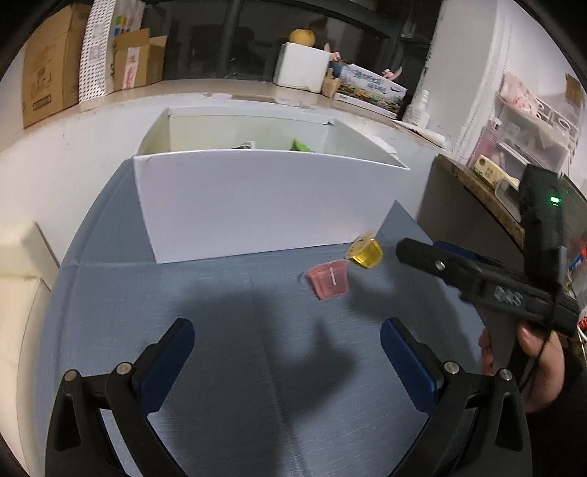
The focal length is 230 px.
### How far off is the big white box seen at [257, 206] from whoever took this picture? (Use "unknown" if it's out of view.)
20.0 cm.

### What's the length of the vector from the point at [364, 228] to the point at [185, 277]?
22.3 cm.

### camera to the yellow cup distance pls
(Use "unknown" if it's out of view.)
25.6 cm.

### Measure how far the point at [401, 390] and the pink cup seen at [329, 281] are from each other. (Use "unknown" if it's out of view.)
13.3 cm.

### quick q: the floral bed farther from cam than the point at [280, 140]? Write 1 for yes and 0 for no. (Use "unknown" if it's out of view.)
unknown

